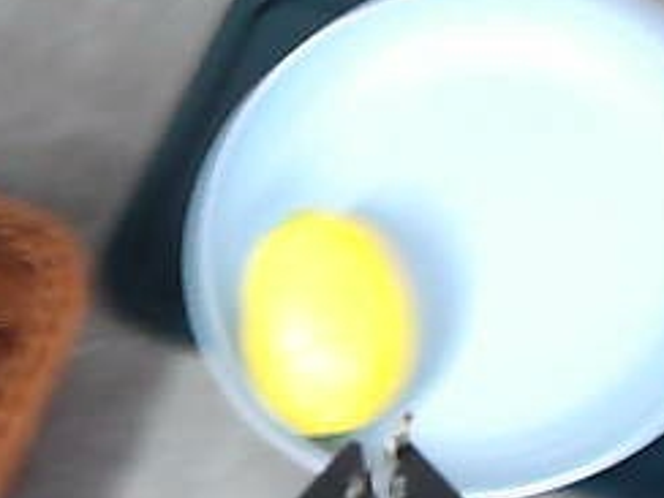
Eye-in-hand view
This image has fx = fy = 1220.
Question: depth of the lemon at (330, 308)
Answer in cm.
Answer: 39.0

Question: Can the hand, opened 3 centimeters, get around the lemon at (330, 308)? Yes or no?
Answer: No.

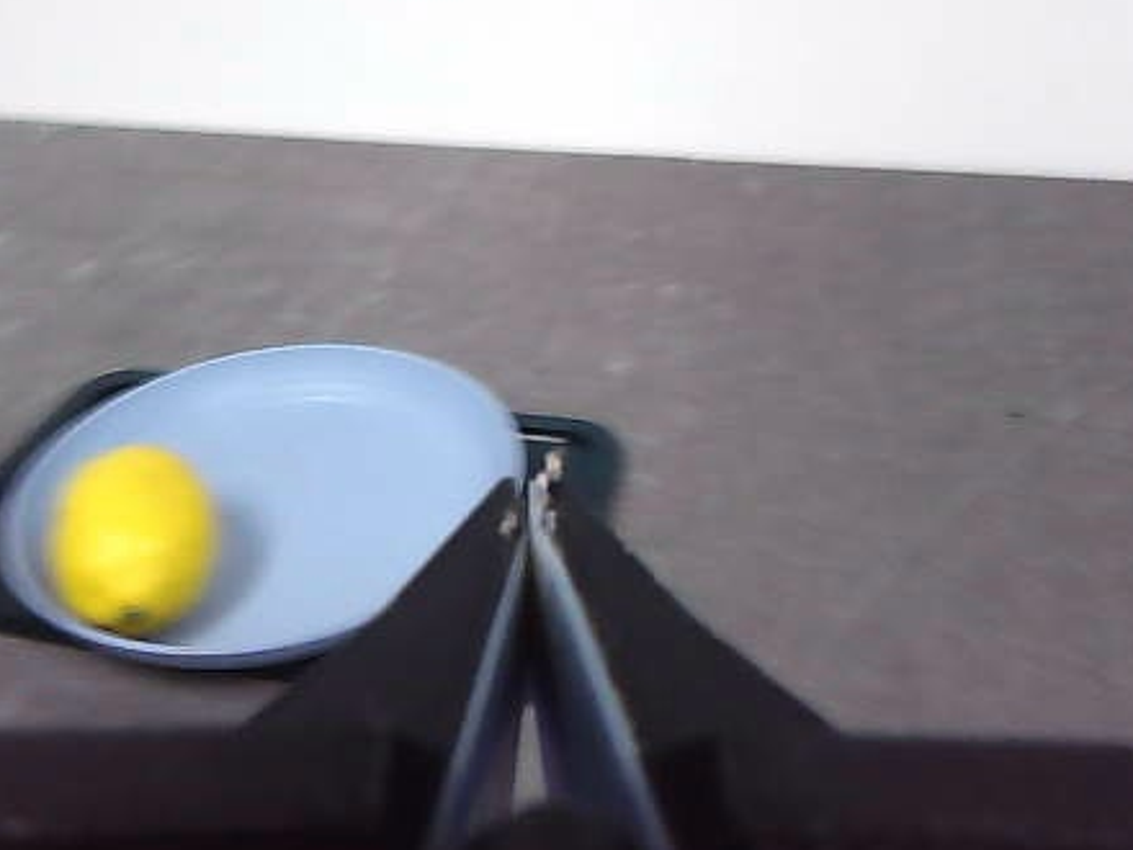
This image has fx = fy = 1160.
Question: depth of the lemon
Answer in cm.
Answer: 40.0

